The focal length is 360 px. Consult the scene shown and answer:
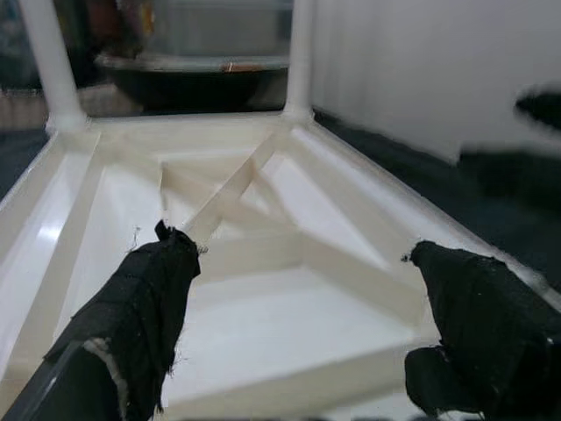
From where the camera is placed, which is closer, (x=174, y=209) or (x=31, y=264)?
(x=31, y=264)

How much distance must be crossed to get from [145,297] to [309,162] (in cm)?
33.8

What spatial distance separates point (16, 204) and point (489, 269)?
0.328m

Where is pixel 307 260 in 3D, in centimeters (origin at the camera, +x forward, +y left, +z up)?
(24.2, -1.7, -3.4)

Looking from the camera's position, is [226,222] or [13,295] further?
[226,222]

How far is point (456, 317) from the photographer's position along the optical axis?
8.2 centimetres

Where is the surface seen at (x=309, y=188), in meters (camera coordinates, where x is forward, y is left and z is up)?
(0.351, -0.028, 0.021)

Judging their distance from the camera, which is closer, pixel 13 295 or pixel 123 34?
pixel 13 295

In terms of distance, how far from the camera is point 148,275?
7.4 cm

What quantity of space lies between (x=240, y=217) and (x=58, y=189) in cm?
16.2

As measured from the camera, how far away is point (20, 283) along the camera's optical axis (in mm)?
201

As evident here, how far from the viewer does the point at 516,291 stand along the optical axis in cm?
6.9

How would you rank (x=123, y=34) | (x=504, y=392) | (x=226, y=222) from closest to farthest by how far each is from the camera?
(x=504, y=392) < (x=226, y=222) < (x=123, y=34)

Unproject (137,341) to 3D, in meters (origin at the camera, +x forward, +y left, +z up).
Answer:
(0.066, 0.027, -0.024)

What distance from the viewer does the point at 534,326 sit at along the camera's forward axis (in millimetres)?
61

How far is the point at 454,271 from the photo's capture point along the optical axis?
0.279 feet

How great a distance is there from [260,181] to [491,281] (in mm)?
284

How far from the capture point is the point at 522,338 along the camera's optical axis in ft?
0.203

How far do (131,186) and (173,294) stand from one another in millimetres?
272

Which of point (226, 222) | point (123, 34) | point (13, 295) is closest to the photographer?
point (13, 295)

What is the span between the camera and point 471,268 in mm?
80

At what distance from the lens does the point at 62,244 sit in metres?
0.239

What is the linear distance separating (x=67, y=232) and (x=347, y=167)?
0.836 feet
